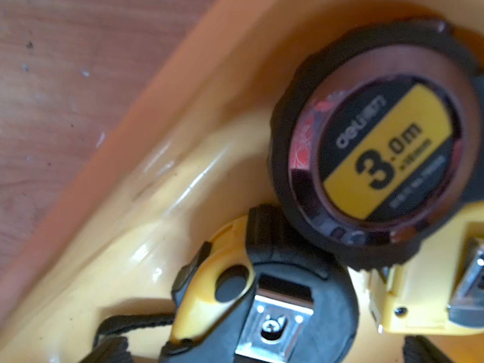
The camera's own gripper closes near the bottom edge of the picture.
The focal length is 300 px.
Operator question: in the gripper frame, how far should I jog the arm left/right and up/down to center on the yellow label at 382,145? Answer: right by 31mm and up by 63mm
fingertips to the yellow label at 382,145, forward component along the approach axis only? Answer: 7mm
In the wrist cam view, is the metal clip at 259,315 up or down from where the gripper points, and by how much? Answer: up by 13mm
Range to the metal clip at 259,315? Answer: 92mm
